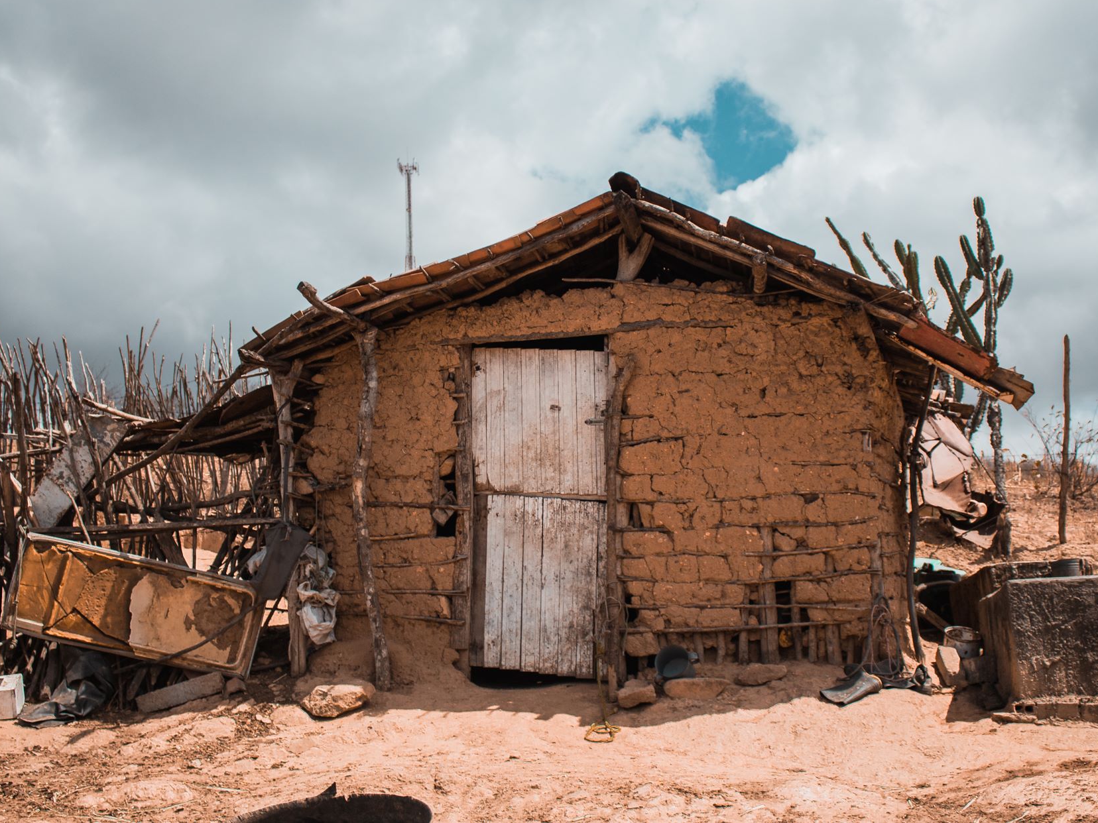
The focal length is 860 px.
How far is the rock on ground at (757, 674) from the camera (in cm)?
584.8
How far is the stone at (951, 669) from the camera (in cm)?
631.6
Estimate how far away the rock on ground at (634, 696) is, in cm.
566.4
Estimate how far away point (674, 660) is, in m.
5.99
